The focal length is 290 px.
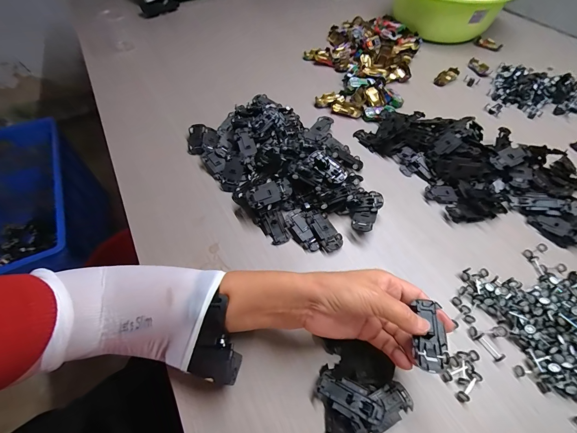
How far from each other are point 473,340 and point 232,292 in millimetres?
277

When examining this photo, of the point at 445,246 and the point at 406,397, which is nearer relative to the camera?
the point at 406,397

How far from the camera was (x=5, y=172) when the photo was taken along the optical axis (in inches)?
45.85

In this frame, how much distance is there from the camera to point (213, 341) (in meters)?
0.287

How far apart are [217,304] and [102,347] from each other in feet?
0.430

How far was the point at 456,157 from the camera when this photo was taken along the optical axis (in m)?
0.442

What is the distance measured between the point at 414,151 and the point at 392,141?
1.66 inches

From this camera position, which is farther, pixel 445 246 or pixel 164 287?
pixel 445 246

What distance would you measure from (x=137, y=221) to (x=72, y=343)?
509mm

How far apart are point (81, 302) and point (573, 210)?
2.036ft

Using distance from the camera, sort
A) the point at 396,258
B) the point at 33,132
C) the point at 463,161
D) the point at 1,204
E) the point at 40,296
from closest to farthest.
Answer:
the point at 40,296
the point at 396,258
the point at 463,161
the point at 33,132
the point at 1,204

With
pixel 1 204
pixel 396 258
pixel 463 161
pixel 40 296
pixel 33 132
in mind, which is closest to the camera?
pixel 40 296

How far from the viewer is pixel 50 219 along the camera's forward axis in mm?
1303

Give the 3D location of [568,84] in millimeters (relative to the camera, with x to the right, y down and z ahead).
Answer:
(588, -278, 603)

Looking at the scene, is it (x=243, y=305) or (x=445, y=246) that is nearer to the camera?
(x=243, y=305)

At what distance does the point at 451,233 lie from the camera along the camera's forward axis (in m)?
0.418

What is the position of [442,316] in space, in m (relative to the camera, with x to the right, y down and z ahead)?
(0.152, 0.099, 0.284)

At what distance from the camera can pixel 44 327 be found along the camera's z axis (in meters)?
0.240

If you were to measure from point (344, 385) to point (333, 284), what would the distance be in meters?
0.109

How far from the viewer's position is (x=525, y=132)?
1.817 ft

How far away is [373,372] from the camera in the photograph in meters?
0.300

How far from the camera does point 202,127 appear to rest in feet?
1.728

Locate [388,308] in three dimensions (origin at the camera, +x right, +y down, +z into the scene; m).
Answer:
(0.090, 0.083, 0.259)
